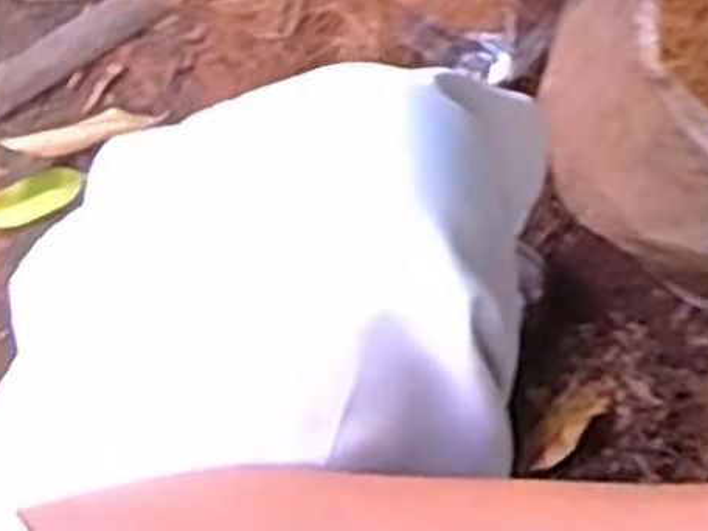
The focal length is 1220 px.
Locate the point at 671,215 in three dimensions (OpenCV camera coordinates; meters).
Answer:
(0.168, -0.027, 0.642)

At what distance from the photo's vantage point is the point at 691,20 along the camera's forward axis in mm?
669

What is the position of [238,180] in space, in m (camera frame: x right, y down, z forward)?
(-0.036, -0.026, 0.376)

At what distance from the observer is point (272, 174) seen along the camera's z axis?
0.37 meters

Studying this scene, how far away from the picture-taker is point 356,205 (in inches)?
14.26

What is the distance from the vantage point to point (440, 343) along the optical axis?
354 mm

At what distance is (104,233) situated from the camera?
380 mm

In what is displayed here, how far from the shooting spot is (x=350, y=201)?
1.191 ft

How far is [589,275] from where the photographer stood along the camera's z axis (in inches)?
33.19

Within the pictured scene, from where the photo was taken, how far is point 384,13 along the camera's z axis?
882 millimetres

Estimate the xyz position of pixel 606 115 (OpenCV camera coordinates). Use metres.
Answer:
(0.136, -0.081, 0.651)

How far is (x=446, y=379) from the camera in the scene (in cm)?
36.3
